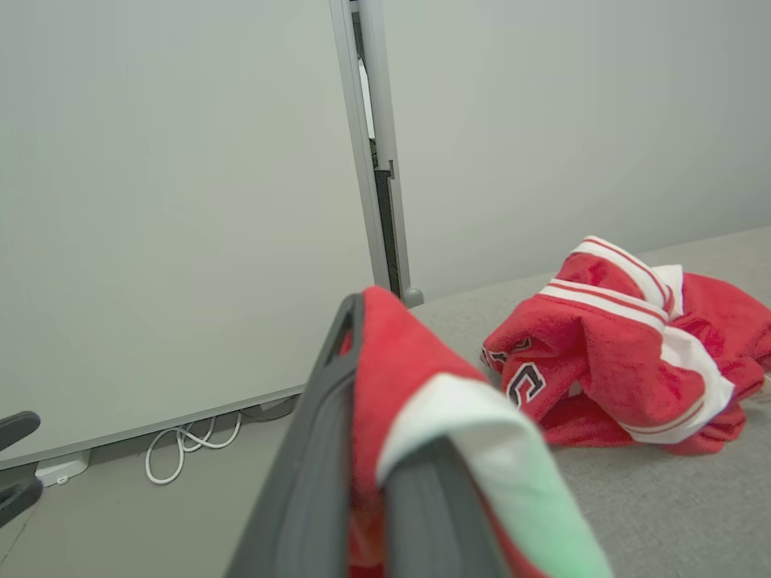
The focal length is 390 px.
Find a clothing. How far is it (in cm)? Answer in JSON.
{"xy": [633, 352], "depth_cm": 21.6}
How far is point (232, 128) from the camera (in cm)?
62.7
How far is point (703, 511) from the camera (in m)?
0.21
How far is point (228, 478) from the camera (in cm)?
75.0
